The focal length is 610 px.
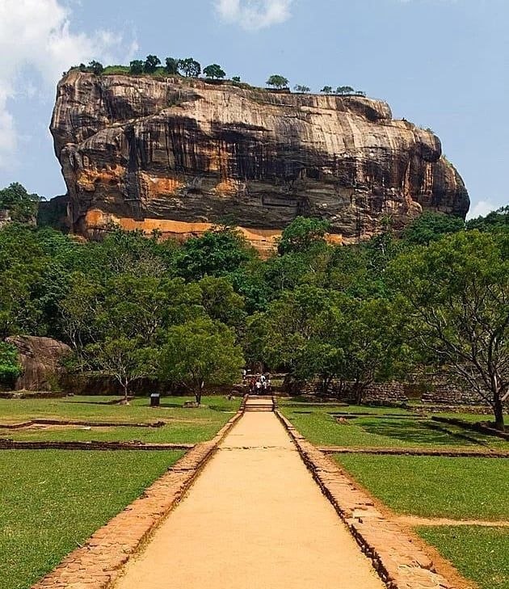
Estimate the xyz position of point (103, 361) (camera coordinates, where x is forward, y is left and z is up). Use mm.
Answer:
(35594, 8779, -3907)

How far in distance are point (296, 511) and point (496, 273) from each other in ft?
44.3

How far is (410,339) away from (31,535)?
17475mm

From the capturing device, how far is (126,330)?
4066 cm

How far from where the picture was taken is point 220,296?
46.6 m

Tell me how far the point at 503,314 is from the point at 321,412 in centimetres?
1042

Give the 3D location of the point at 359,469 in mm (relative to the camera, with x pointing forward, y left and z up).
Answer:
(11828, -2041, -3394)

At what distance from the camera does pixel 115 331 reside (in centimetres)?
3950

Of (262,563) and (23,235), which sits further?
(23,235)

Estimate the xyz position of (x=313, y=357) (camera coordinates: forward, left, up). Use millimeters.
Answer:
(35906, -3443, -3704)

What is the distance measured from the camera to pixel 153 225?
7900 centimetres

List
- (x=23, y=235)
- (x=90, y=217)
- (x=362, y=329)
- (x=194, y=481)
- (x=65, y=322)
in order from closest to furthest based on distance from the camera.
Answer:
(x=194, y=481)
(x=362, y=329)
(x=65, y=322)
(x=23, y=235)
(x=90, y=217)

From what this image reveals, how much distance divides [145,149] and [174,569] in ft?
248

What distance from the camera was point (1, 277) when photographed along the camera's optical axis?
151ft

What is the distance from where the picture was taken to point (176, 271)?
56781mm

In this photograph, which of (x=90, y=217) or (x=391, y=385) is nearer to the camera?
(x=391, y=385)

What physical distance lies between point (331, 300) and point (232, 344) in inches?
378

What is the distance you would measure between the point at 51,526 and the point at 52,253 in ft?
201

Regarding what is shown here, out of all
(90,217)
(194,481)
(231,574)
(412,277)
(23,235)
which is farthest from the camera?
(90,217)

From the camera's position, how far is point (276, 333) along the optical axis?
4206cm

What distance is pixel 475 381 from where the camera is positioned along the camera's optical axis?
21609 mm

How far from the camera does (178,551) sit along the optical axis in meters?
6.36

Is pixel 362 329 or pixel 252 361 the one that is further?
pixel 252 361
